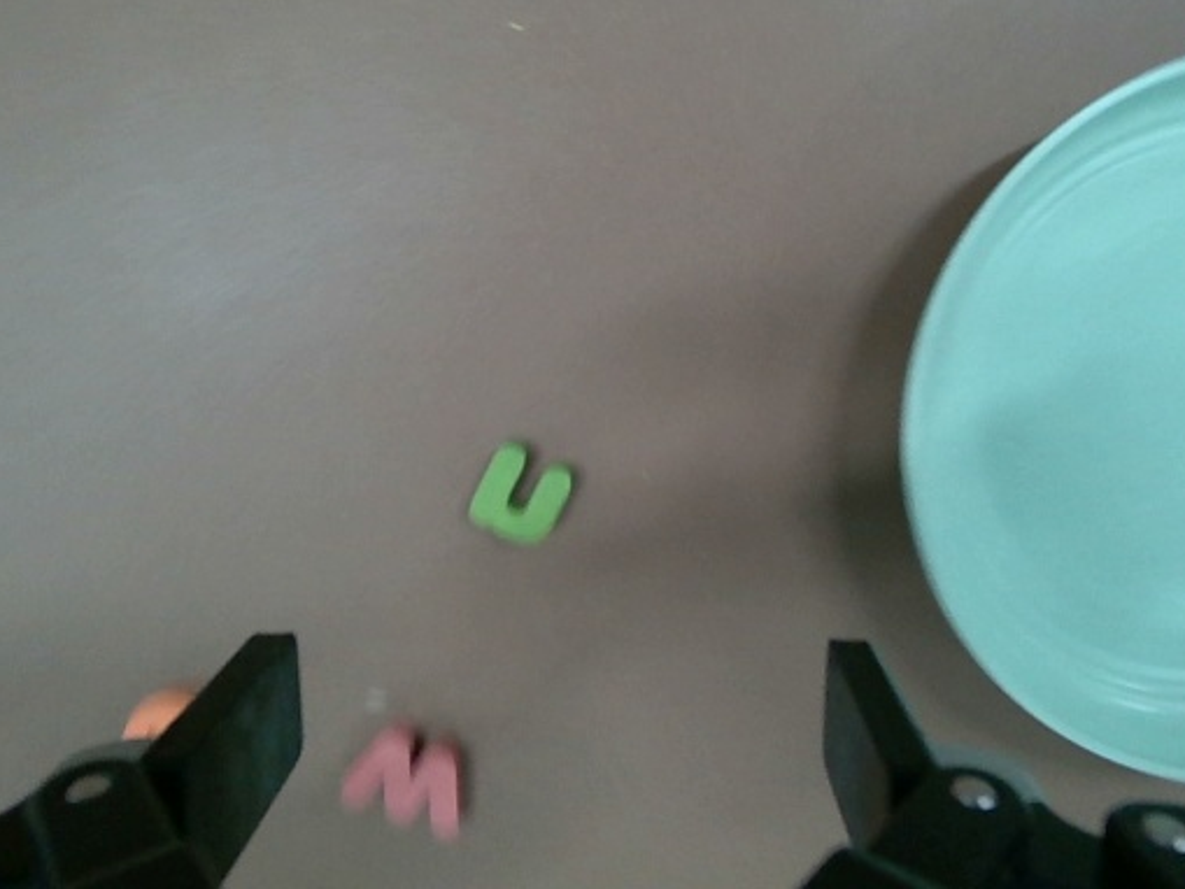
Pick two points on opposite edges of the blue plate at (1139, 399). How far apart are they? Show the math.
Physical size ≈ 18.4 cm
Edge pixels: (1136, 80), (1136, 766)
Size in the image = 766 − 80 = 686 px
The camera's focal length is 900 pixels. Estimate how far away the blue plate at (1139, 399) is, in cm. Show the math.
Depth = focal length × physical size / size in the image = 900 × 18.4 / 686 = 24.1 cm
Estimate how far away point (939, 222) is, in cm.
25.2
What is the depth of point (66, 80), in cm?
24.6
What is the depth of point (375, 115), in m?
0.248
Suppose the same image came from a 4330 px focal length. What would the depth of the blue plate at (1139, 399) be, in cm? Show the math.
Depth = focal length × physical size / size in the image = 4330 × 18.4 / 686 = 116.1 cm
